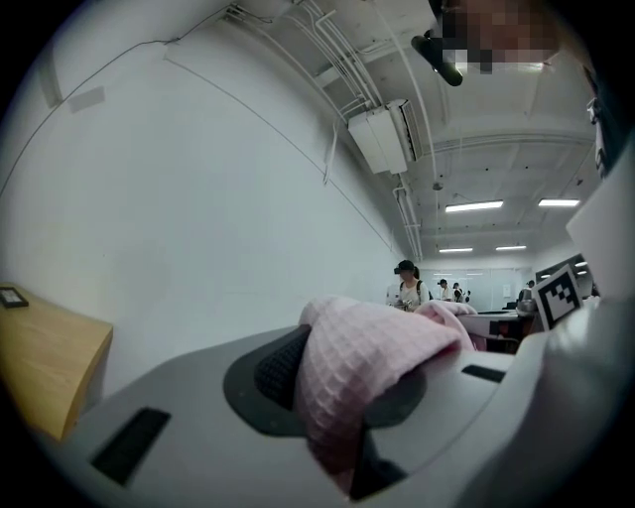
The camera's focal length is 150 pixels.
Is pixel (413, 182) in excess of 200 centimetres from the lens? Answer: yes
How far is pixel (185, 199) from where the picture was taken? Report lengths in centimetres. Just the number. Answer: 51.6
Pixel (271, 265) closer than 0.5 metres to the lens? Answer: no
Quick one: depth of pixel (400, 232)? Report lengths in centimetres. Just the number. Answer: 347.6
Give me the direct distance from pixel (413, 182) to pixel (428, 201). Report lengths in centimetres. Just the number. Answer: 79.2
